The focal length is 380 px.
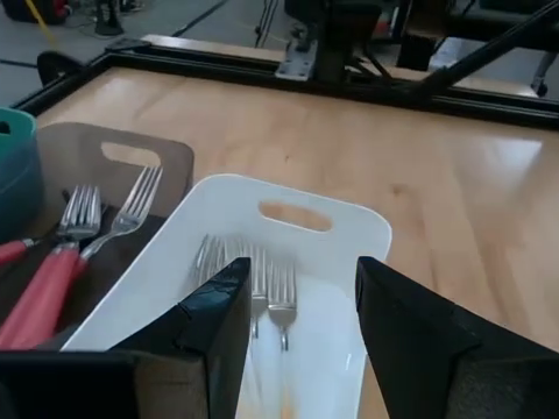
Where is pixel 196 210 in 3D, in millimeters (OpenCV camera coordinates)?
(-60, 0, 270)

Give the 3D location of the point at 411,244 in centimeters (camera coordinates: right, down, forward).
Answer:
(12.3, 3.3, 35.8)

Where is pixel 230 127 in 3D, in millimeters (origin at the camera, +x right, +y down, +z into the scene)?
(-66, -109, 501)

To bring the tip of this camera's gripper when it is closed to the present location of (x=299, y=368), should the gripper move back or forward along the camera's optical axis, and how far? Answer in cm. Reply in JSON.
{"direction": "forward", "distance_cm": 14.2}

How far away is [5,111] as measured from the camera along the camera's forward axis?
1.088ft

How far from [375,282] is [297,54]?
0.623 metres

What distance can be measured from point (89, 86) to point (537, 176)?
2.056 feet

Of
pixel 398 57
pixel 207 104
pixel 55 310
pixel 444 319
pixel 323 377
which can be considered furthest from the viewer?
pixel 398 57

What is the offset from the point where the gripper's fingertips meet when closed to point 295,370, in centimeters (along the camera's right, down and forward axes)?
(0.4, 8.7, 14.0)

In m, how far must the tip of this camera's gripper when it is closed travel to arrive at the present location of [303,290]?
0.196

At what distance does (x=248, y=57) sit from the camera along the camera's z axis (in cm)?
64.9

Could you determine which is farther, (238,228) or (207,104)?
(207,104)

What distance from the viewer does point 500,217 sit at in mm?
400

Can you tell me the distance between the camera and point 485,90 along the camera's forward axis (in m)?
0.624

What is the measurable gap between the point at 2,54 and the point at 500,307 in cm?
352.6

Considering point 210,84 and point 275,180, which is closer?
point 275,180

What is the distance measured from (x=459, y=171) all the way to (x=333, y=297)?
26.3 centimetres

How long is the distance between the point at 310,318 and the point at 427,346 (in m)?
0.222

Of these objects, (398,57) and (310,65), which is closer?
(310,65)

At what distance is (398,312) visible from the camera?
0.078 metres

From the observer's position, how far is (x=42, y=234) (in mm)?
325

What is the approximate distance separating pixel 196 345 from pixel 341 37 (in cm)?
57.8

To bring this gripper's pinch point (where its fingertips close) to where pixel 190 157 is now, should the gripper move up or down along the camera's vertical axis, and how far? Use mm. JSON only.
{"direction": "up", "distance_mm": 61}

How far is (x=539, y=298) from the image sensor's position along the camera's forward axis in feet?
1.055

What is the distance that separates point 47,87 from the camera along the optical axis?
0.506 metres

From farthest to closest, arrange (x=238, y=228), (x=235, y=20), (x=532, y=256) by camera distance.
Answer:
1. (x=235, y=20)
2. (x=532, y=256)
3. (x=238, y=228)

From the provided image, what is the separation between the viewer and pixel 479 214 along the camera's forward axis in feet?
1.315
